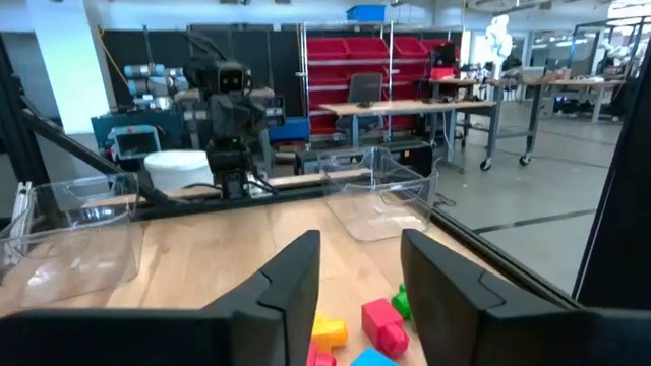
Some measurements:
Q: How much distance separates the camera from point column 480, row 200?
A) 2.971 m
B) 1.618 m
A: A
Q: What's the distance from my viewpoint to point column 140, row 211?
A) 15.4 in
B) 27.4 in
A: B
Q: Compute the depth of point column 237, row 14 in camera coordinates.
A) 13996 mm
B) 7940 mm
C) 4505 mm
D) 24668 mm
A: C
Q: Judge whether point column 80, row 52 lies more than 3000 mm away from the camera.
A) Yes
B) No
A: A
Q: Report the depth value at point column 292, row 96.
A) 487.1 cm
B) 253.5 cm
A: A
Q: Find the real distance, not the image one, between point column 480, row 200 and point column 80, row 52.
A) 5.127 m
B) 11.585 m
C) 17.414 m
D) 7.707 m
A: A
